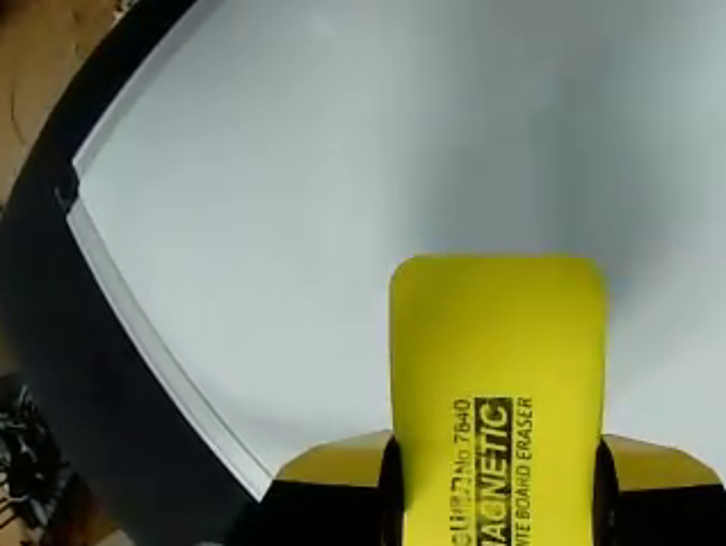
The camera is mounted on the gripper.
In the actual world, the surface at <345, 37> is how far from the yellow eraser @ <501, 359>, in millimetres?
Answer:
156 mm
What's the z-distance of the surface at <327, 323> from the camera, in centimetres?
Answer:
19.7 cm
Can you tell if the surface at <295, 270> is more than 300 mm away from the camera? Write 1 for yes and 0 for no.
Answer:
0
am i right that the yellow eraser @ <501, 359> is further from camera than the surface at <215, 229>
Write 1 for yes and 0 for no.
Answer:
0
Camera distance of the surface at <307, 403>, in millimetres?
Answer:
202 mm
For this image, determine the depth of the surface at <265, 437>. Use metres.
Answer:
0.210 m
